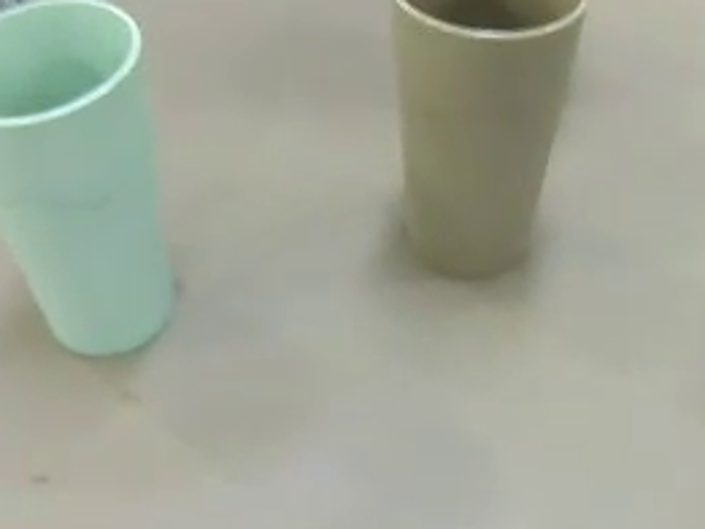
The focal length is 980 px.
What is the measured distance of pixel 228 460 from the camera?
0.444 m

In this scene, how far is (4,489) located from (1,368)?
0.244 feet

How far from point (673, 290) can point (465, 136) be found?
15.8 cm

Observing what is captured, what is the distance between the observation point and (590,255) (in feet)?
1.732

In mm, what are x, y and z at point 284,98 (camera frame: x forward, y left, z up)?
(625, 43, 107)

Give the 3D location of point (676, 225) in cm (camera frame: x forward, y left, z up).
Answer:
(54.1, -18.6, 2.4)

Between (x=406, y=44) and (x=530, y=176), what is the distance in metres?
0.095

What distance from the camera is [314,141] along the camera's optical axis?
1.951 ft

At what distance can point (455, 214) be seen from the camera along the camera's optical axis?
48.2 centimetres

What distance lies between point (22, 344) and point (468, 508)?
9.64 inches

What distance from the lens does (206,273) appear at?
0.524 m

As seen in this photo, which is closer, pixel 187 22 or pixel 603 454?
pixel 603 454

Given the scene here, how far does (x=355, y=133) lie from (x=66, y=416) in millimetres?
251

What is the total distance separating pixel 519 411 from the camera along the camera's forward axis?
1.505 ft

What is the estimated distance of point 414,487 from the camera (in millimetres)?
432

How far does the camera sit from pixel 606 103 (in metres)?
0.617

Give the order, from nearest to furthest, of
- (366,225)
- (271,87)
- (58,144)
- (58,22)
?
(58,144)
(58,22)
(366,225)
(271,87)

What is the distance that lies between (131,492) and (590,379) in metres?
0.227

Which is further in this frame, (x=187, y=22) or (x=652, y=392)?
(x=187, y=22)

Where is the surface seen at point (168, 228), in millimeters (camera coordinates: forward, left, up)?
(548, 104, 21)

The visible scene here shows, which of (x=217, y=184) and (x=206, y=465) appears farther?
(x=217, y=184)

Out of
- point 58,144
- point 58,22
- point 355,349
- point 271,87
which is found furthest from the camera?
point 271,87

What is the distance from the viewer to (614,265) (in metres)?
0.522
